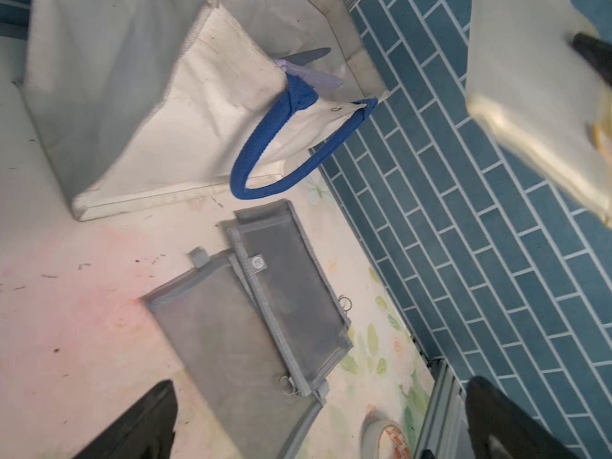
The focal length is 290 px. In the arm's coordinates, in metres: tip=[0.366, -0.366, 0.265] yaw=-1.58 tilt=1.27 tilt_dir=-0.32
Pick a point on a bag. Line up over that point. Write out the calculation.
Bag: pixel (162, 17)
Where the gripper would land: (100, 432)
Gap right in the image: about -0.096 m (measured parallel to the ground, though from here the point appears right of the landing spot)
Gap up in the image: about 0.201 m
Image right, in the arm's axes = (cos(yaw), sin(yaw)) = (cos(-1.58), sin(-1.58)) = (-0.009, -1.000)
Image up, in the arm's axes = (-sin(yaw), cos(yaw)) = (1.000, -0.009)
Move = gap right * image right + gap up * image up = -0.096 * (-0.009, -1.000) + 0.201 * (1.000, -0.009) = (0.202, 0.094) m
New position = tip + move = (0.366, -0.366) + (0.202, 0.094) = (0.568, -0.272) m
Distance to move = sqrt(0.202^2 + 0.094^2) = 0.223 m
Lined up to begin with (within 0.02 m)? 0.223 >= 0.02, so no
